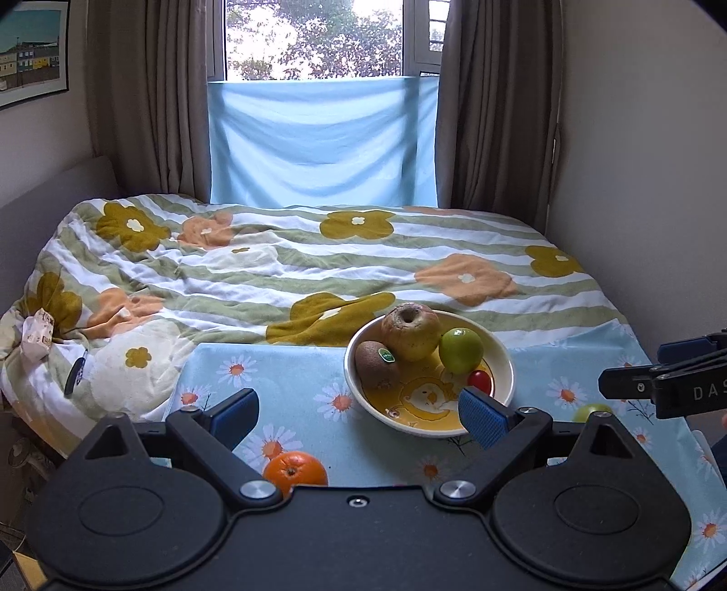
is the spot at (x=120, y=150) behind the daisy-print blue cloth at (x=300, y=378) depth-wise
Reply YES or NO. YES
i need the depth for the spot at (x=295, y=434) 33.6 cm
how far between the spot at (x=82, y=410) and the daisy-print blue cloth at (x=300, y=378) 57.8 cm
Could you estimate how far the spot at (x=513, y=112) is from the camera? 117.2 cm
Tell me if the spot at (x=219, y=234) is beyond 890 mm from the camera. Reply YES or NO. YES
